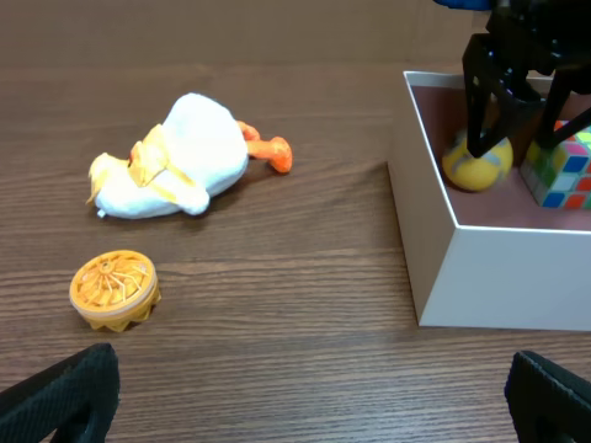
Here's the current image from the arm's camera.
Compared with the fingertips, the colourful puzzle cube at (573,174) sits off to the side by 8.4 in to the right.
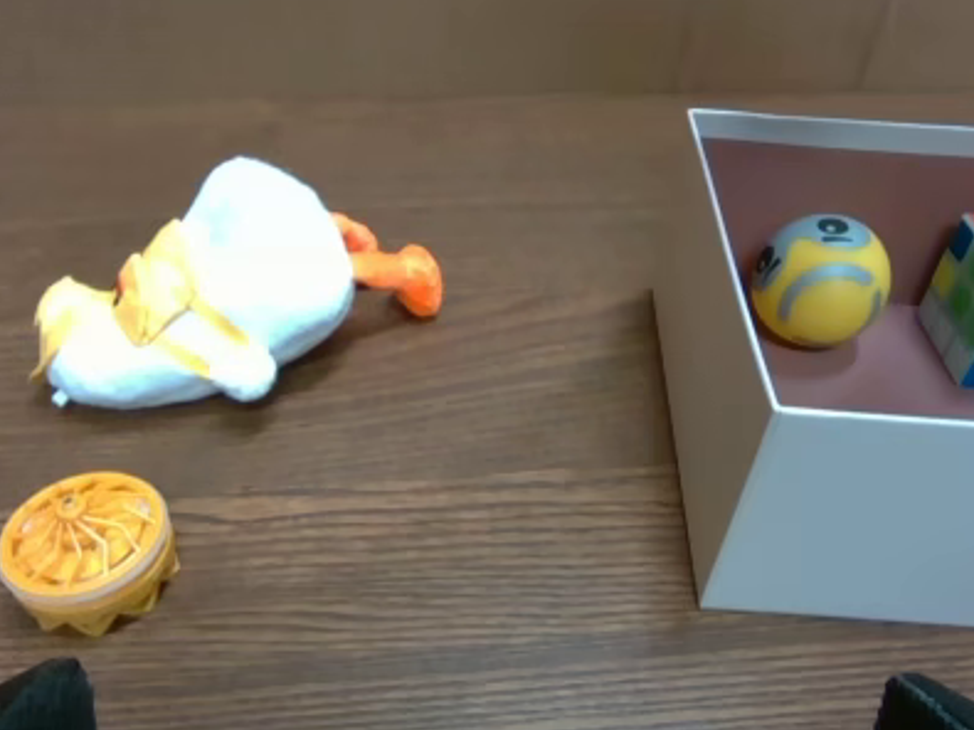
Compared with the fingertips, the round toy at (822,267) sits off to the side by 5.5 in to the right.
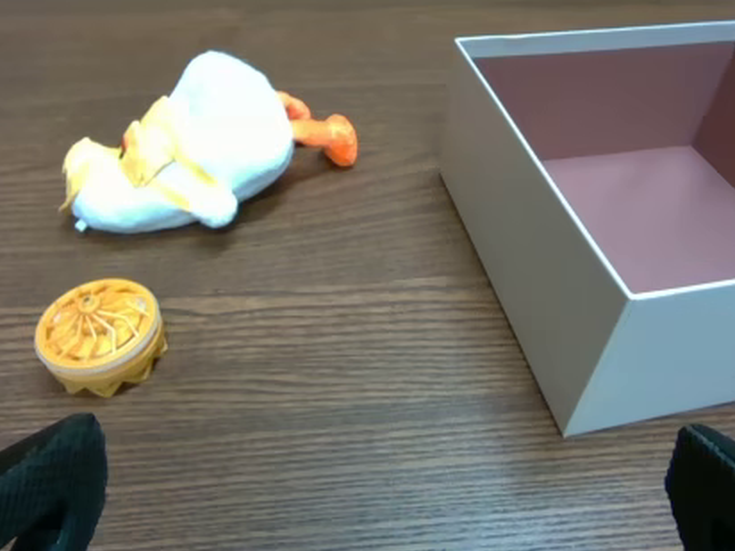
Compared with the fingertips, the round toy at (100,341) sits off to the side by 4.8 in to the left.
